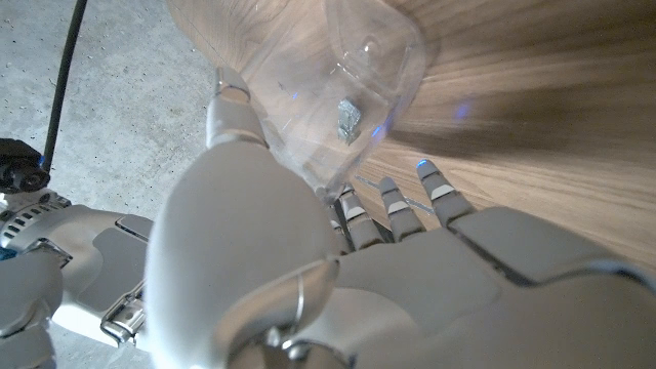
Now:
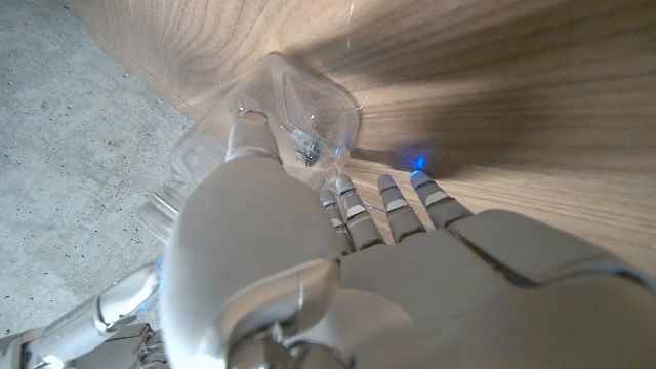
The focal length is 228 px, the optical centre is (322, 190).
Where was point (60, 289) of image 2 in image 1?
hidden
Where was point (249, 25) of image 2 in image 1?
out of view
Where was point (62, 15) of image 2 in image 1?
out of view
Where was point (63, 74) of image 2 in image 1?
[143, 44]
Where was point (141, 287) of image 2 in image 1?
hidden
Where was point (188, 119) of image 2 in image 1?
hidden
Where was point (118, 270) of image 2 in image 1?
hidden
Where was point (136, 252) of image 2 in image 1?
hidden
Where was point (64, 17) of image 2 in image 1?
out of view
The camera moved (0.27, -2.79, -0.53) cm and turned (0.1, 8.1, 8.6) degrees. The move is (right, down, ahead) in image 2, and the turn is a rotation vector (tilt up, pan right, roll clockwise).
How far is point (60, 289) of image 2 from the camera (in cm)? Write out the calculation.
Match in image 1: hidden, so can't triangulate
Depth by eye ≈ 68.4 cm
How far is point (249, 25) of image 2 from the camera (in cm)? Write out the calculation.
Match in image 1: out of view, so can't triangulate
Depth by eye ≈ 15.8 cm
